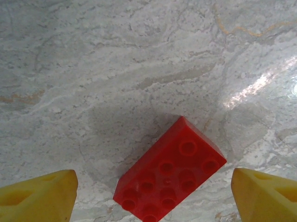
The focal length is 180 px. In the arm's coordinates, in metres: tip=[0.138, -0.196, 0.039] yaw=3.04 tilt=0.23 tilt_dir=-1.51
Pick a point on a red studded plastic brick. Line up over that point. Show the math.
Red studded plastic brick: pixel (171, 171)
Going straight down, the gripper lands at: (153, 170)
Gap right in the image ≈ 0.010 m
Gap up in the image ≈ 0.000 m
Image right, in the arm's axes = (cos(yaw), sin(yaw)) = (cos(3.04), sin(3.04)) = (-0.995, 0.101)
Image up, in the arm's axes = (-sin(yaw), cos(yaw)) = (-0.101, -0.995)
Move = gap right × image right + gap up × image up = 0.010 × (-0.995, 0.101) + 0.000 × (-0.101, -0.995) = (-0.010, 0.001) m
Goal = tip + move = (0.138, -0.196) + (-0.010, 0.001) = (0.128, -0.195) m
Distance to move = √((-0.010)² + 0.001²) = 0.010 m
Lined up to begin with (within 0.02 m)? 0.010 < 0.02, so yes
